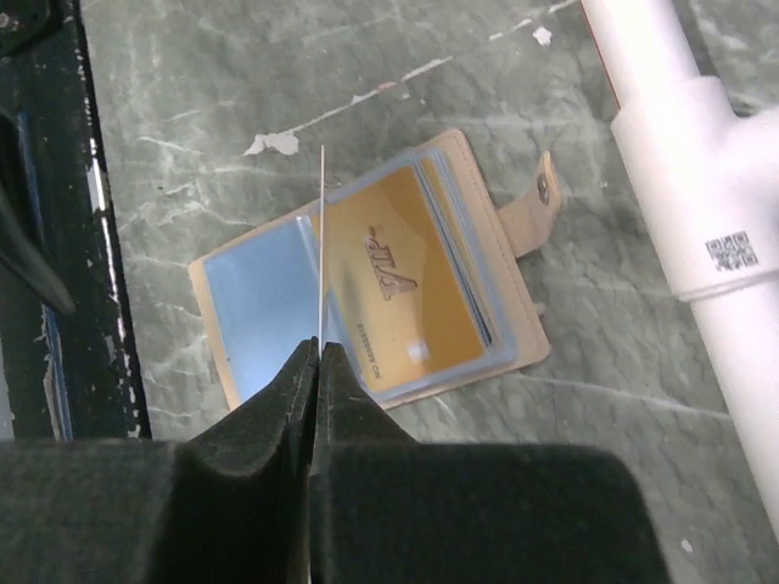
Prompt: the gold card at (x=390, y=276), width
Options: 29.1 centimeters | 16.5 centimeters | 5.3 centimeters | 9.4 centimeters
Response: 5.3 centimeters

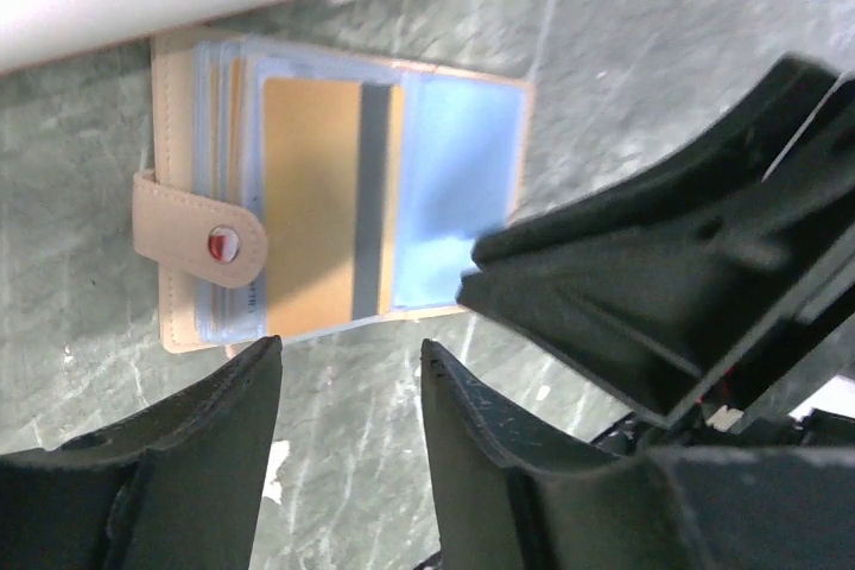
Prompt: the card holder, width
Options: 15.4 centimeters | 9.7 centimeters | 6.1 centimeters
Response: 9.7 centimeters

